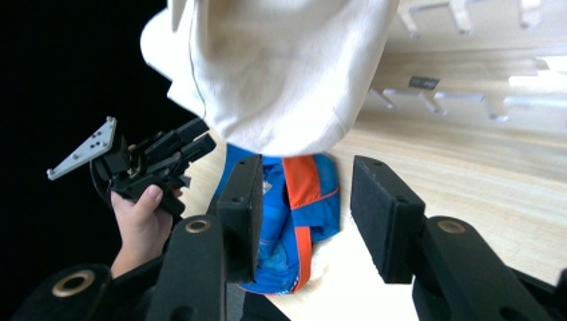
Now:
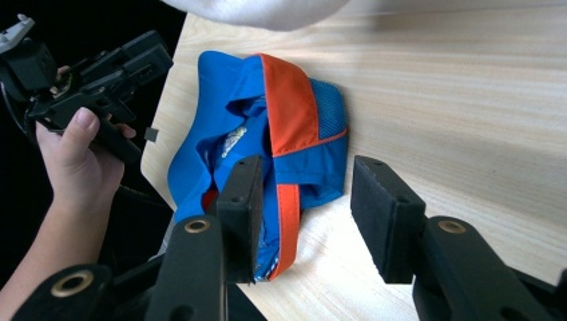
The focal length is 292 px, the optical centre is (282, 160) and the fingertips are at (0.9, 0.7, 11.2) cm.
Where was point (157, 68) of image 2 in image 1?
[205, 151]
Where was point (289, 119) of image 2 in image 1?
[300, 183]
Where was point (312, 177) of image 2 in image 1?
[318, 221]
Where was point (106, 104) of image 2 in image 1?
[168, 181]
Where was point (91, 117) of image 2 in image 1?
[158, 191]
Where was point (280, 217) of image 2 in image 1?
[298, 248]
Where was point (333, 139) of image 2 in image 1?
[330, 195]
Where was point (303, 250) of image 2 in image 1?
[315, 270]
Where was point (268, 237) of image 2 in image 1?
[289, 262]
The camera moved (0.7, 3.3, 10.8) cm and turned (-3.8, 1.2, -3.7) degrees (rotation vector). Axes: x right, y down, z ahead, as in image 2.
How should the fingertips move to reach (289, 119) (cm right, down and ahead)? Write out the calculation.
In image 1: (300, 183)
Lens distortion: small
With the camera's turn undone = (300, 183) rotated by (3.8, -1.2, 3.7) degrees = (293, 164)
Shift in y = 164 - 119 = 45 px
Pixels from centre = 164 - 160 = 4 px
Depth = (focal length * move down - pixels from centre * move ahead) / shift = (292 * 3.3 - 4 * 10.8) / 45 = (963.6 - 43.2) / 45 = 920.4 / 45 = 20.5 cm
Right of the camera = (x - centre x) * depth / focal length = (289 - 282) * 20.5 / 292 = 0.5 cm
Down from the camera = (y - centre y) * depth / focal length = (119 - 160) * 20.5 / 292 = -2.9 cm
From the fingertips = (right, down, depth) - fingertips = (0.5, -2.9, 20.5) - (0.9, 0.7, 11.2) = (-0.4, -3.6, 9.3) cm
Would the fingertips close on that exact spot? no
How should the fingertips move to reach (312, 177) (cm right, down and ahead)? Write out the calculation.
In image 1: (318, 221)
Lens distortion: small
With the camera's turn undone = (318, 221) rotated by (3.8, -1.2, 3.7) degrees = (308, 203)
Shift in y = 203 - 177 = 26 px
Pixels from centre = 203 - 160 = 43 px
Depth = (focal length * move down - pixels from centre * move ahead) / shift = (292 * 3.3 - 43 * 10.8) / 26 = (963.6 - 464.4) / 26 = 499.2 / 26 = 19.2 cm
Right of the camera = (x - centre x) * depth / focal length = (312 - 282) * 19.2 / 292 = 2.0 cm
Down from the camera = (y - centre y) * depth / focal length = (177 - 160) * 19.2 / 292 = 1.1 cm
From the fingertips = (right, down, depth) - fingertips = (2.0, 1.1, 19.2) - (0.9, 0.7, 11.2) = (1.1, 0.4, 8.0) cm
Would the fingertips close on that exact spot? no
